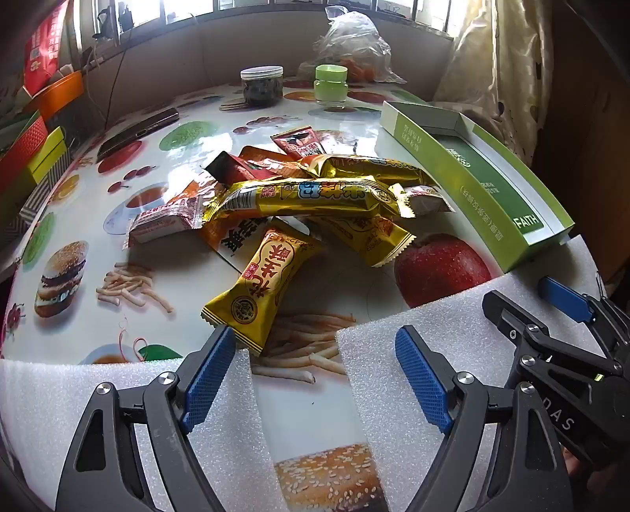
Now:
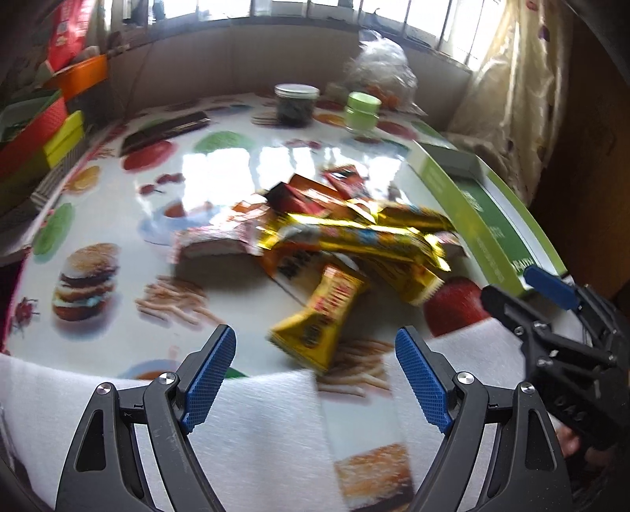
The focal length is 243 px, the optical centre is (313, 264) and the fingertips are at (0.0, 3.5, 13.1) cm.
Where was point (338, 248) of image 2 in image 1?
[281, 209]
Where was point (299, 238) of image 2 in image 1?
[237, 204]
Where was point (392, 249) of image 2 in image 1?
[339, 200]
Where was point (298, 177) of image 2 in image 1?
[250, 148]
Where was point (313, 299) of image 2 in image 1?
[247, 267]
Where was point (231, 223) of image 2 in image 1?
[176, 201]
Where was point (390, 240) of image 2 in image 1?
[335, 190]
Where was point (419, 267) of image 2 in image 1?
[381, 221]
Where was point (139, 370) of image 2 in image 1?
[95, 355]
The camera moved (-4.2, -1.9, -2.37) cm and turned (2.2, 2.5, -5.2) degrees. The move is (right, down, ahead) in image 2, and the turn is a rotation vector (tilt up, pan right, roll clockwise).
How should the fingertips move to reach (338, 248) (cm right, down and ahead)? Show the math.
In image 1: (281, 209)
Lens distortion: small
Corrected for the turn = (281, 209) rotated by (-2.2, -2.5, 5.2) degrees = (275, 215)
Parallax in x = 275 - 338 = -63 px
Pixels from centre = 275 - 313 = -38 px
Depth = (focal length · move right - pixels from centre · move ahead) / parallax = (243 · (-4.2) - (-38) · (-2.37)) / (-63) = (-1020.6 - 90.06) / (-63) = -1110.66 / (-63) = 17.6 cm
Right of the camera = (x - centre x) · depth / focal length = (338 - 313) · 17.6 / 243 = 1.8 cm
Down from the camera = (y - centre y) · depth / focal length = (248 - 264) · 17.6 / 243 = -1.2 cm
Offset = (right, down, depth) - fingertips = (1.8, -1.2, 17.6) - (0.0, 3.5, 13.1) = (1.8, -4.7, 4.5) cm
Would closing now pinch that exact spot? no
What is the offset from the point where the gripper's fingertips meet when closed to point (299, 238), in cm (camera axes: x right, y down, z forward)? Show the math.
In image 1: (237, 204)
Lens distortion: small
Corrected for the turn = (237, 204) rotated by (-2.2, -2.5, 5.2) degrees = (231, 206)
Parallax in x = 231 - 299 = -68 px
Pixels from centre = 231 - 313 = -82 px
Depth = (focal length · move right - pixels from centre · move ahead) / parallax = (243 · (-4.2) - (-82) · (-2.37)) / (-68) = (-1020.6 - 194.34) / (-68) = -1214.94 / (-68) = 17.9 cm
Right of the camera = (x - centre x) · depth / focal length = (299 - 313) · 17.9 / 243 = -1.0 cm
Down from the camera = (y - centre y) · depth / focal length = (238 - 264) · 17.9 / 243 = -1.9 cm
Offset = (right, down, depth) - fingertips = (-1.0, -1.9, 17.9) - (0.0, 3.5, 13.1) = (-1.0, -5.4, 4.8) cm
Would closing now pinch that exact spot? no
